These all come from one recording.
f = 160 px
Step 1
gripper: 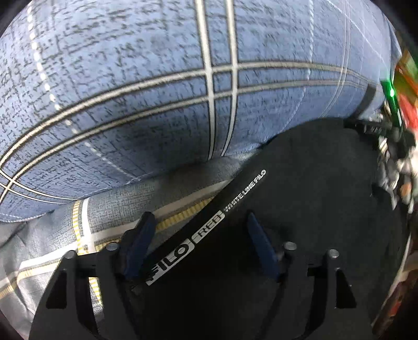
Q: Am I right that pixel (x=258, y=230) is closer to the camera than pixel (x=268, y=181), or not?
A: Yes.
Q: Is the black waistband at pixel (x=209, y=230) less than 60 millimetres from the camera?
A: No.
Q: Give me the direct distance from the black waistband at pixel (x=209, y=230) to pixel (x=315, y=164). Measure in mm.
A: Around 116 millimetres.
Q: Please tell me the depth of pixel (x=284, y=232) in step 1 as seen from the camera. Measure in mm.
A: Around 103 millimetres.
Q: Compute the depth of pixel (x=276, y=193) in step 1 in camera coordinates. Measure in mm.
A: Around 115 millimetres.
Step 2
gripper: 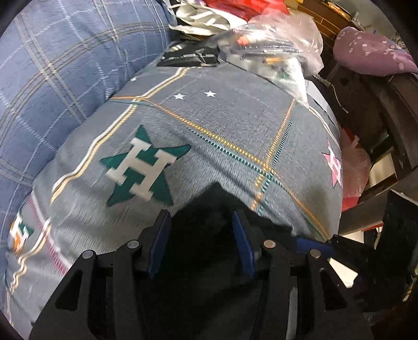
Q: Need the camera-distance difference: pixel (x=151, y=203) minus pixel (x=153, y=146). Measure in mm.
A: Around -32 millimetres.
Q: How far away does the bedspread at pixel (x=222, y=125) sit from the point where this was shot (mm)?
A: Around 225 millimetres.
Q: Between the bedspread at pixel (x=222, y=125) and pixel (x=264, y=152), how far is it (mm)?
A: Around 70 millimetres.
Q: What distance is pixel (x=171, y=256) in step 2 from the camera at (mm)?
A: Around 138 millimetres.
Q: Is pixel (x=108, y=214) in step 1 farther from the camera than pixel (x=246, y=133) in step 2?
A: No.
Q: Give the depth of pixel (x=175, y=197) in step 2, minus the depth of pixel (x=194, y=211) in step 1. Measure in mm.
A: 58 millimetres.
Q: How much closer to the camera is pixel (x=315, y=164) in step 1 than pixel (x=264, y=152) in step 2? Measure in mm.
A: 83 millimetres.
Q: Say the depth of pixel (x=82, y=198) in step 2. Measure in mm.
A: Around 150 millimetres.
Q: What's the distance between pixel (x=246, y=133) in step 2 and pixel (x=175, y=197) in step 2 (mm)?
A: Around 137 millimetres.
